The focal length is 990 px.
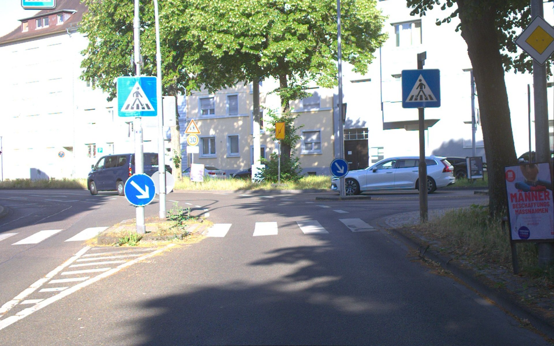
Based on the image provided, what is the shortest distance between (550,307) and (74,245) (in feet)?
34.8

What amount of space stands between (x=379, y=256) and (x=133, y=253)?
3858 millimetres

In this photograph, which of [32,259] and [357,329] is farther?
[32,259]

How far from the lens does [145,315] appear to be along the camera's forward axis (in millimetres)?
9500

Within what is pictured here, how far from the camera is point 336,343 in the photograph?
831 cm

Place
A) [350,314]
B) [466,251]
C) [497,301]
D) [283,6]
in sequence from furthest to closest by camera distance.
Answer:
[283,6] > [466,251] > [497,301] > [350,314]

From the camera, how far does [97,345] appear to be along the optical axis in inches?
318

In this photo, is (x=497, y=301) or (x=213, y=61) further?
(x=213, y=61)

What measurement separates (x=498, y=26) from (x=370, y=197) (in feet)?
53.6

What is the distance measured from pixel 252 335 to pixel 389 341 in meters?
1.17

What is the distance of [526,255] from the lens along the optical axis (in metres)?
12.6

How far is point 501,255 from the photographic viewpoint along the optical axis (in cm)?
1307

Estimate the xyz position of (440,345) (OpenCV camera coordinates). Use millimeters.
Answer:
(1365, 1446, 8162)

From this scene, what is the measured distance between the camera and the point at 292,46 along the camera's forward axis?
43.1 m

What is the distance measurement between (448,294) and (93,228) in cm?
1264

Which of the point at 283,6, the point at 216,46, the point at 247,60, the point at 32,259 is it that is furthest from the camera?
the point at 247,60

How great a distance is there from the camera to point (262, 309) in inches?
395

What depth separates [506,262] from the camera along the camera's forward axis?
494 inches

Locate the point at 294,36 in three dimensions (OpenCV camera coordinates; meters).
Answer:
(0.86, -5.87, 43.98)

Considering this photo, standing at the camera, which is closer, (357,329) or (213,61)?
(357,329)

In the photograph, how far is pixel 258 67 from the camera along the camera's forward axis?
1842 inches

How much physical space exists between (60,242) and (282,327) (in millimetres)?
10517

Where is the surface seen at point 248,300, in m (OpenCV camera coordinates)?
(-0.28, 1.41, 10.68)
